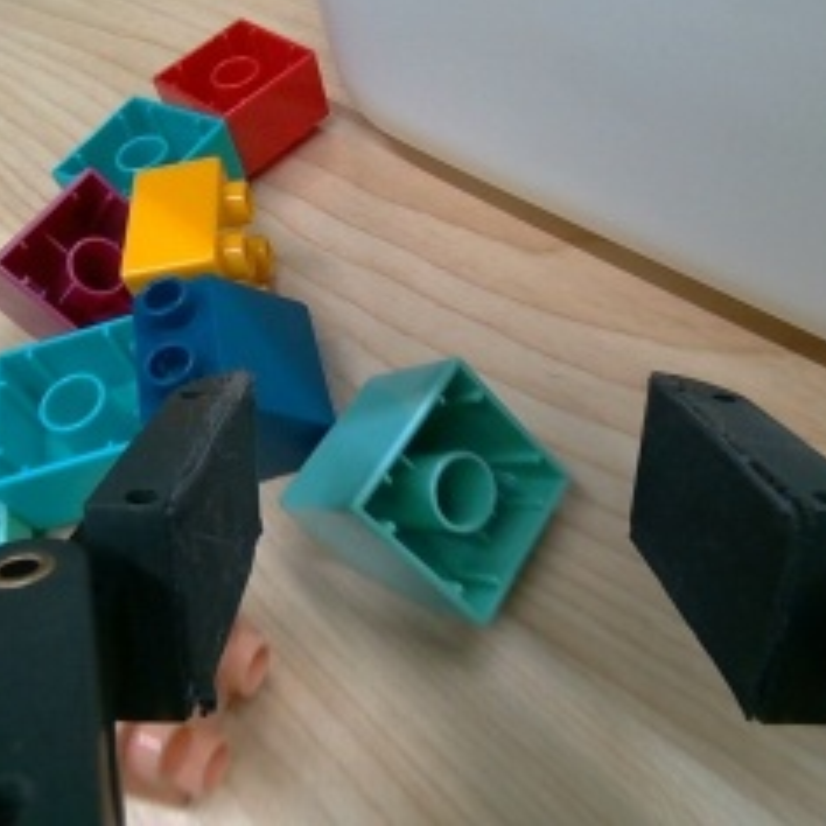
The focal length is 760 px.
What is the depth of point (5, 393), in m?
0.148
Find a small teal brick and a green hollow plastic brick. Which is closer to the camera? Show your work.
Small teal brick: pixel (155, 134), depth ≈ 19.6 cm
Green hollow plastic brick: pixel (428, 488), depth ≈ 12.0 cm
Comparison: 12.0 < 19.6
Closer to the camera: green hollow plastic brick
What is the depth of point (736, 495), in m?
0.079
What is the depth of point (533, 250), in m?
0.175
